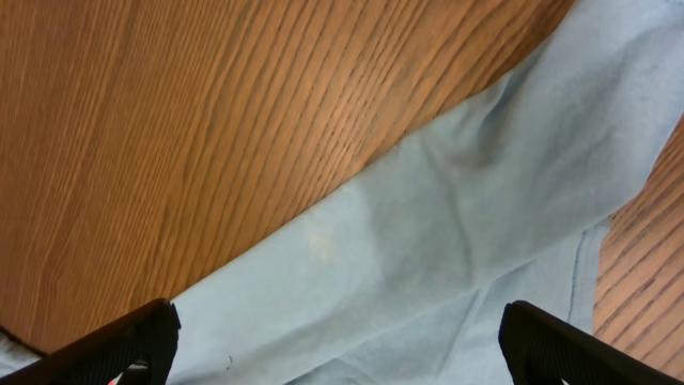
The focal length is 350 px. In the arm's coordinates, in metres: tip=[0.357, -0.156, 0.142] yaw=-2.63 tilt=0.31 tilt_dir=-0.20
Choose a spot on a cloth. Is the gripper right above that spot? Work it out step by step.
Cloth: pixel (359, 301)
Going straight down, the gripper lands at: (392, 194)
Error right in the picture ≈ -0.021 m
Error up in the picture ≈ -0.083 m
Picture right, in the arm's axes = (cos(yaw), sin(yaw)) = (cos(-2.63), sin(-2.63)) = (-0.872, -0.490)
Picture up, in the arm's axes = (-sin(yaw), cos(yaw)) = (0.490, -0.872)
Move = error right × picture right + error up × picture up = -0.021 × (-0.872, -0.490) + (-0.083) × (0.490, -0.872) = (-0.022, 0.083) m
Target = tip + move = (0.357, -0.156) + (-0.022, 0.083) = (0.335, -0.073) m
Length of the move = √((-0.022)² + 0.083²) = 0.086 m
Lined up (within 0.02 m)? 0.086 ≥ 0.02, so no
